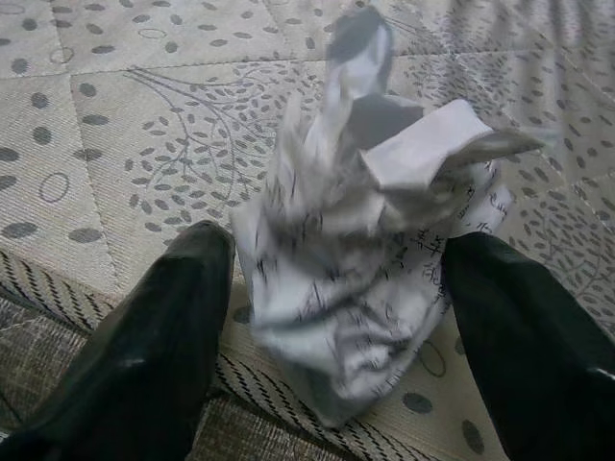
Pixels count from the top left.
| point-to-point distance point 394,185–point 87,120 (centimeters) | 11.9 |
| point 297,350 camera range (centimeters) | 8.2 |
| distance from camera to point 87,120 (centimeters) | 13.9 |
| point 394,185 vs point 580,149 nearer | point 394,185 |
